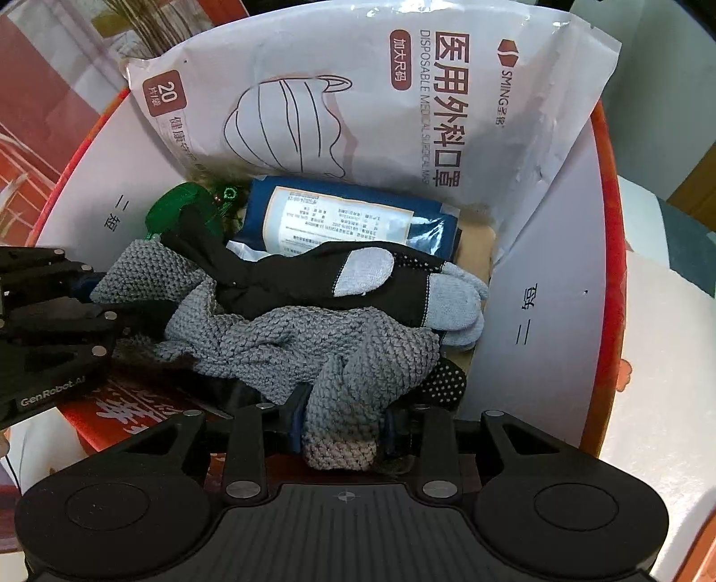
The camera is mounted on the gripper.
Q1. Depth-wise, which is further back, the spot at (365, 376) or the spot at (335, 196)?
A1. The spot at (335, 196)

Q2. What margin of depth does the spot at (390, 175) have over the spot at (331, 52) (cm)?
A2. Roughly 5.7 centimetres

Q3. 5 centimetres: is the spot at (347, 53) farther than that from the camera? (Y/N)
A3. Y

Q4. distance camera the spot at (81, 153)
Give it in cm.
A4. Roughly 16.4 centimetres

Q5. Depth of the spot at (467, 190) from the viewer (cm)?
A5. Roughly 17.9 centimetres

